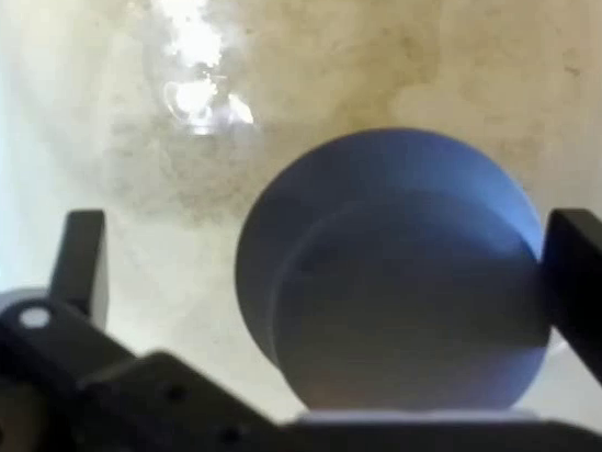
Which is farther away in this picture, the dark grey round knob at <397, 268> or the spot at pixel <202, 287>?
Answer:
The spot at pixel <202, 287>
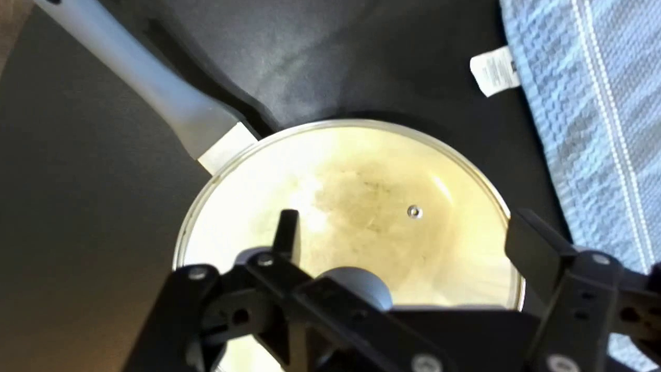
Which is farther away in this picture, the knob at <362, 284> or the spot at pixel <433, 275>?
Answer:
The spot at pixel <433, 275>
